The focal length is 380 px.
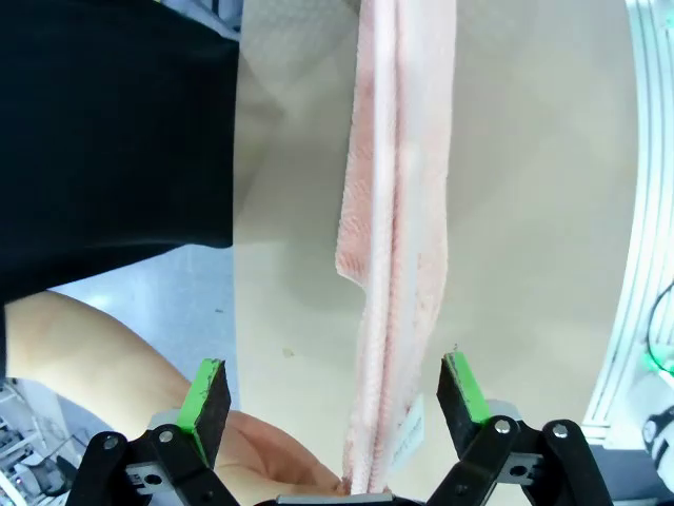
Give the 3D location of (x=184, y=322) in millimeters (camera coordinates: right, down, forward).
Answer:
(-776, 322, 1845)

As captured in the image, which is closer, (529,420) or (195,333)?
(529,420)

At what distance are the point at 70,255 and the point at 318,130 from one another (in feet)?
1.212

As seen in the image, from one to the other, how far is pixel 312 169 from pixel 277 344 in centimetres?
28.9

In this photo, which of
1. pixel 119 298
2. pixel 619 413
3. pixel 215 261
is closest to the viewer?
pixel 619 413

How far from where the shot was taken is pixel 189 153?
0.488 metres

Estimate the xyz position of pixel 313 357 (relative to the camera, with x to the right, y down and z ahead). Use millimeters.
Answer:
(-37, 159, 602)

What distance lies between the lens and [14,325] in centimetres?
29.1

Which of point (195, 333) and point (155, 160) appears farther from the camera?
point (195, 333)

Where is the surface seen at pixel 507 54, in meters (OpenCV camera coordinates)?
(0.226, -0.271, 0.420)

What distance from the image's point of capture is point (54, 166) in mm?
301

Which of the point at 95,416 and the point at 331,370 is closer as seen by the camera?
the point at 331,370

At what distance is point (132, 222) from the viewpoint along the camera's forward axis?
0.427 meters

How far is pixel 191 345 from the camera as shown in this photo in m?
1.868

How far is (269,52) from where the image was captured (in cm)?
53.0

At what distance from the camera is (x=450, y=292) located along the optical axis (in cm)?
51.0

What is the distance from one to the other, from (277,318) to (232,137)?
301mm

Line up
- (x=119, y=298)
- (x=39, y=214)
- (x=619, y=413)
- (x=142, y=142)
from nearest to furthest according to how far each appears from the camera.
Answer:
1. (x=39, y=214)
2. (x=142, y=142)
3. (x=619, y=413)
4. (x=119, y=298)

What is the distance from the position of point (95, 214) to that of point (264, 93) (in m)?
0.314

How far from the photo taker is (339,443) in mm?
623

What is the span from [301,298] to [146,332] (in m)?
1.760

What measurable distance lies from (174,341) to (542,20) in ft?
6.725

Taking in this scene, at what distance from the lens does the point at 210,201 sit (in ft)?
1.816
